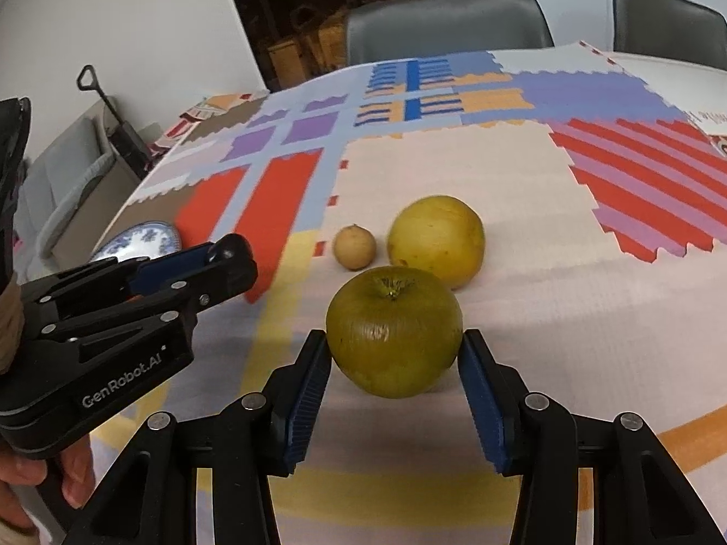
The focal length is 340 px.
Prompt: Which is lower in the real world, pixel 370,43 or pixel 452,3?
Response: pixel 370,43

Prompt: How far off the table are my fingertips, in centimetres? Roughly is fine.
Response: 3

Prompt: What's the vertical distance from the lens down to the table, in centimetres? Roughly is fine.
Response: 15

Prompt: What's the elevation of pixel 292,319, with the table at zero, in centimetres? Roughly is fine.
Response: 0

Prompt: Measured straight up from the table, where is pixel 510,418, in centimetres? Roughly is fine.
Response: 7

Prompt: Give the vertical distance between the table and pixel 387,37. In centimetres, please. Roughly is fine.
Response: 4

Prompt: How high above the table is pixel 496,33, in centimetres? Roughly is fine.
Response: 2

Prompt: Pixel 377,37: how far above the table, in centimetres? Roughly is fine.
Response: 4

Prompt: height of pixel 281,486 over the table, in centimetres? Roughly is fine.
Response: 0

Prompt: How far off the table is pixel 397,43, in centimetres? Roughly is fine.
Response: 2

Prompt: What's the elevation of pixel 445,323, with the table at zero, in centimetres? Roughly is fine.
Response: 5

